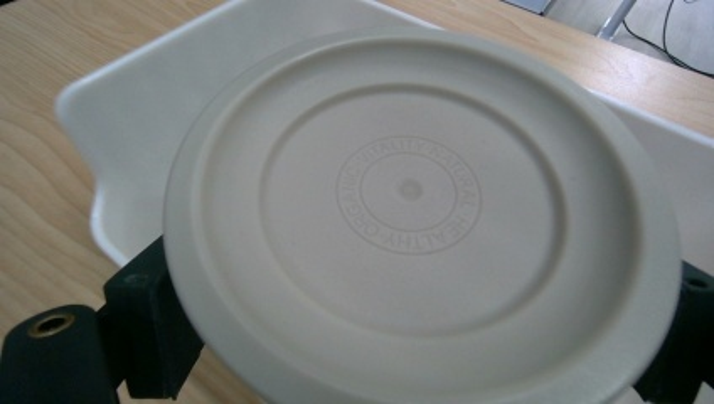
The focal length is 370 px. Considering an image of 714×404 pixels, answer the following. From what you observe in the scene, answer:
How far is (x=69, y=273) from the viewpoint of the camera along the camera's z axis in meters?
0.179

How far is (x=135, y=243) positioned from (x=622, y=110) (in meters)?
0.206

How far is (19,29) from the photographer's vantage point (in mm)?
289

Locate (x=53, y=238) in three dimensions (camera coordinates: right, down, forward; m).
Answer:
(-0.159, 0.019, 0.190)

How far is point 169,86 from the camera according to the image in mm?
149

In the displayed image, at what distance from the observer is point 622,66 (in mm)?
318

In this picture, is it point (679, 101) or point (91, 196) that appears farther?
point (679, 101)

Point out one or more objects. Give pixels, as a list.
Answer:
- cream plate (421, 219)

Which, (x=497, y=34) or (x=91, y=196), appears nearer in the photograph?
(x=91, y=196)

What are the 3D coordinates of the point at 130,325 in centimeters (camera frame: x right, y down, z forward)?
(-4.0, 2.2, 6.5)

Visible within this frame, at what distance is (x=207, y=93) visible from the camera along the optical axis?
0.167 m

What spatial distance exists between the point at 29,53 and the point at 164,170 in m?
0.214

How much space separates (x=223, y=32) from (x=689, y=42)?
2272 mm

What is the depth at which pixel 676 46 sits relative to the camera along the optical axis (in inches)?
64.81

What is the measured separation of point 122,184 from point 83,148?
2.3 cm

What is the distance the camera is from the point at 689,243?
0.148 metres

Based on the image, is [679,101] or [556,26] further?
[556,26]

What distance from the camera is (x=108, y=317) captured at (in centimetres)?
6.5
